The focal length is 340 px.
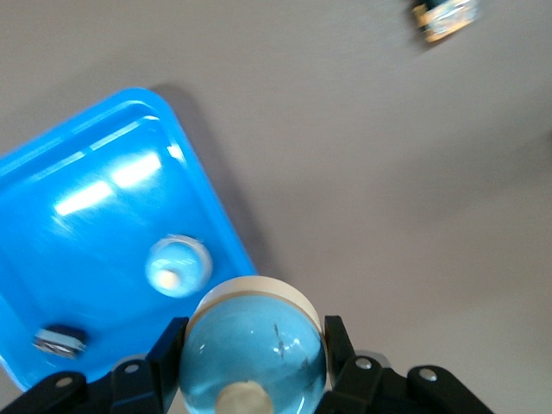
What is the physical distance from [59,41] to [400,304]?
0.438 m

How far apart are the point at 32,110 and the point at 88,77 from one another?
7.3 cm

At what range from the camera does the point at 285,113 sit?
0.321 metres

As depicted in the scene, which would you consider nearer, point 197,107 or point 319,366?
point 319,366

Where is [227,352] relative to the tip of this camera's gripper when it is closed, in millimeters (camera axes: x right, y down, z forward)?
(-7, -9, -46)

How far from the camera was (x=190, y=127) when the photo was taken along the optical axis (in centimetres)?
33.1

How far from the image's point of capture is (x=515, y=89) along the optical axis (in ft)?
0.983

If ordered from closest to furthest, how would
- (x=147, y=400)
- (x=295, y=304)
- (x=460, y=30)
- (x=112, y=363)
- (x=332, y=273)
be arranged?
(x=147, y=400)
(x=295, y=304)
(x=460, y=30)
(x=332, y=273)
(x=112, y=363)

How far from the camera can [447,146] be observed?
31.7 centimetres

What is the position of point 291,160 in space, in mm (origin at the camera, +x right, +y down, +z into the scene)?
(13, -47, 333)

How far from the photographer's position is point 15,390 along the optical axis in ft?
1.419

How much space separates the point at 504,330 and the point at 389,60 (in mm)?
312

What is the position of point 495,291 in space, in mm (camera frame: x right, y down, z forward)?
(231, 89, 351)

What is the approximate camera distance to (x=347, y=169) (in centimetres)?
33.0

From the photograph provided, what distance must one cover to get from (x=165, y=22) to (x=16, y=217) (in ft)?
0.879

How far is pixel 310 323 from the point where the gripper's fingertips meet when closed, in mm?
41

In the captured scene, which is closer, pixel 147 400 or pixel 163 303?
pixel 147 400

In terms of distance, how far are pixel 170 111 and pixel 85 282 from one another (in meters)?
0.229

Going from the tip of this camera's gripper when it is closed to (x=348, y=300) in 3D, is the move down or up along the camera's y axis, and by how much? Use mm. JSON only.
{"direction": "down", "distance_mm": 42}

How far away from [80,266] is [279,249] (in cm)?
22.8

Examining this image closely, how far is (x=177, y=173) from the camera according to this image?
1.119ft

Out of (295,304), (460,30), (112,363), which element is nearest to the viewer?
(295,304)

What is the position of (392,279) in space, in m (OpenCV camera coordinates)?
(0.122, 0.076, 0.356)

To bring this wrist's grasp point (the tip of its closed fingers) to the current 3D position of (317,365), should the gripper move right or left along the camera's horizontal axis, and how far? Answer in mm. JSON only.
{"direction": "right", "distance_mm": 26}

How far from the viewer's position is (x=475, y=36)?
29.1cm

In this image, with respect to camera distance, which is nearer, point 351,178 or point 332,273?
point 351,178

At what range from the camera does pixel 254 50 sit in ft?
1.013
